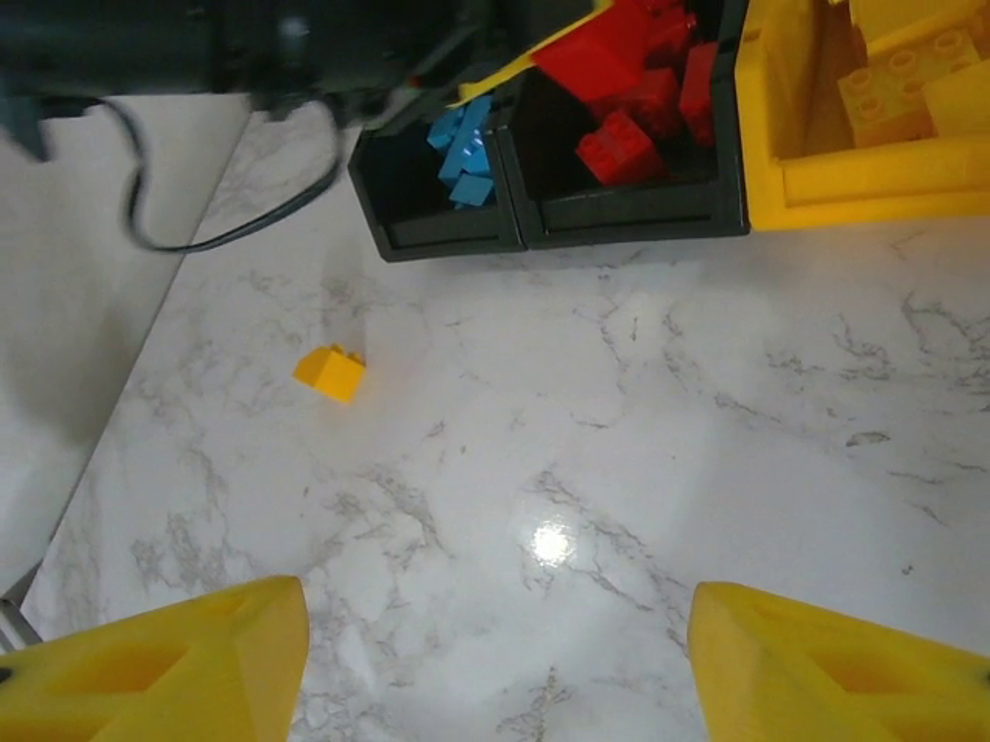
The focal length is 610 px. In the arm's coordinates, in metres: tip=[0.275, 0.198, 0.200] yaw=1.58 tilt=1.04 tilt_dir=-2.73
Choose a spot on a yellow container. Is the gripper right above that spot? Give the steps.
Yellow container: pixel (809, 178)
Going straight down, the gripper lands at: (772, 664)
Gap right in the image ≈ 0.059 m
Gap up in the image ≈ 0.173 m
Image right, in the arm's axes = (cos(yaw), sin(yaw)) = (cos(1.58), sin(1.58)) = (-0.009, 1.000)
Image up, in the arm's axes = (-sin(yaw), cos(yaw)) = (-1.000, -0.009)
Move = gap right × image right + gap up × image up = 0.059 × (-0.009, 1.000) + 0.173 × (-1.000, -0.009) = (-0.174, 0.057) m
Goal = tip + move = (0.275, 0.198) + (-0.174, 0.057) = (0.101, 0.255) m
Distance to move = √((-0.174)² + 0.057²) = 0.183 m
Lined up (within 0.02 m)? 0.183 ≥ 0.02, so no
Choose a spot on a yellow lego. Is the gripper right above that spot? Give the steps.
Yellow lego: pixel (331, 370)
Going straight down, the gripper lands at: (772, 664)
Gap right in the image ≈ -0.239 m
Gap up in the image ≈ 0.183 m
Image right, in the arm's axes = (cos(yaw), sin(yaw)) = (cos(1.58), sin(1.58)) = (-0.009, 1.000)
Image up, in the arm's axes = (-sin(yaw), cos(yaw)) = (-1.000, -0.009)
Move = gap right × image right + gap up × image up = -0.239 × (-0.009, 1.000) + 0.183 × (-1.000, -0.009) = (-0.181, -0.241) m
Goal = tip + move = (0.275, 0.198) + (-0.181, -0.241) = (0.094, -0.043) m
Distance to move = √((-0.181)² + (-0.241)²) = 0.301 m
Lined up (within 0.02 m)? 0.301 ≥ 0.02, so no
